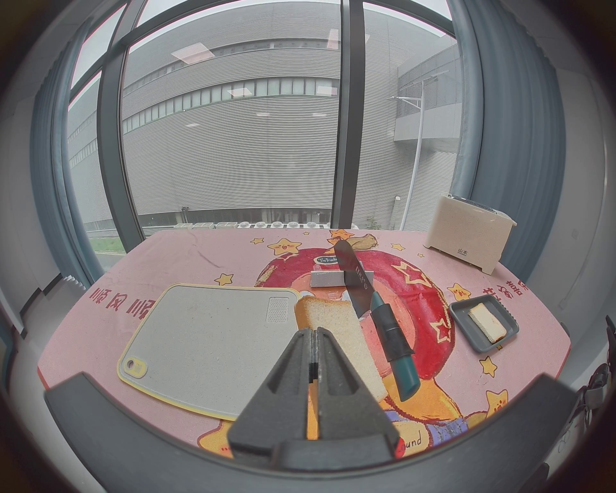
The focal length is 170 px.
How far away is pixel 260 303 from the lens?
0.26 meters

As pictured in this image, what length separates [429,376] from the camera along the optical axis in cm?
15.3

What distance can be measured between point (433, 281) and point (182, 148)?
3.709ft

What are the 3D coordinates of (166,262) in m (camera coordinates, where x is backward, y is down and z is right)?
(-0.352, 0.031, -0.358)

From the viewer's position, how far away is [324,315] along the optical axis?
0.326ft

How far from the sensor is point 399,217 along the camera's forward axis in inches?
33.71

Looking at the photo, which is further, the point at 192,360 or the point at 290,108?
the point at 290,108

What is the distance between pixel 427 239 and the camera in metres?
0.45

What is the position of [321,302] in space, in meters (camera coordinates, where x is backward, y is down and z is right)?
(-0.105, 0.033, 0.008)

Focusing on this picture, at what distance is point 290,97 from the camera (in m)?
0.57

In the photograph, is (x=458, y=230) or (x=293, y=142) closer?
(x=458, y=230)

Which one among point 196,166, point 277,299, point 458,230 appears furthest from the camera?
point 196,166

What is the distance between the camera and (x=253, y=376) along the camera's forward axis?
16.2 cm

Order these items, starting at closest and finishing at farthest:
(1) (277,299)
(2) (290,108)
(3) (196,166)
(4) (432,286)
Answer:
(1) (277,299) < (4) (432,286) < (2) (290,108) < (3) (196,166)

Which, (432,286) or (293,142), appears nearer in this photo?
(432,286)

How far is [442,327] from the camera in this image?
0.21 meters

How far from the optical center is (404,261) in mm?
390

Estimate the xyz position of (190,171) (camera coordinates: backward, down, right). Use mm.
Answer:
(-713, -403, -609)

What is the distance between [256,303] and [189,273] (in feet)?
0.62

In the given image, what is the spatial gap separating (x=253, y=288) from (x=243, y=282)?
0.03 metres

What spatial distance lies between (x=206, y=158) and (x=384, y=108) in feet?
2.87

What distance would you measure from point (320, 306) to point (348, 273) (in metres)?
0.19

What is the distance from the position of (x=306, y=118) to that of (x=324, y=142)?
135 mm
